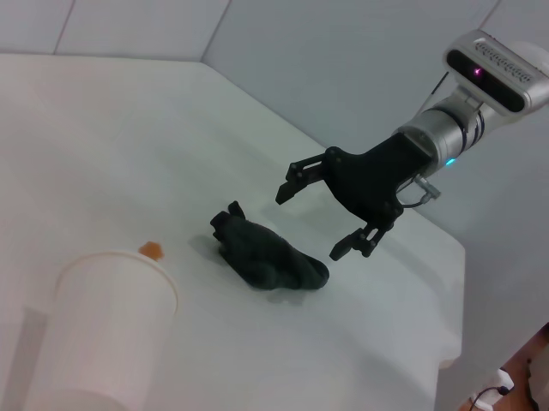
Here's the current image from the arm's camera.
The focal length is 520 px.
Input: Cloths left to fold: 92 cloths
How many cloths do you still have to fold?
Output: 92 cloths
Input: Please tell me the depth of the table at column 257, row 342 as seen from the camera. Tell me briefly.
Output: Its depth is about 16.2 inches.
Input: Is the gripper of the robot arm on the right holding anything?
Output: No, it's empty.
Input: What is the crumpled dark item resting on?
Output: The white table
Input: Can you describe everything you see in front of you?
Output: I see a white table with a crumpled dark cloth-like item lying on it and a small orange-brown piece near a pale rounded object at the lower left. A robot arm with a black two-fingered gripper reaches in from the right. Behind the table is a plain, light-coloured wall or panel.
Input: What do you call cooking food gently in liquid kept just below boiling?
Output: Simmering
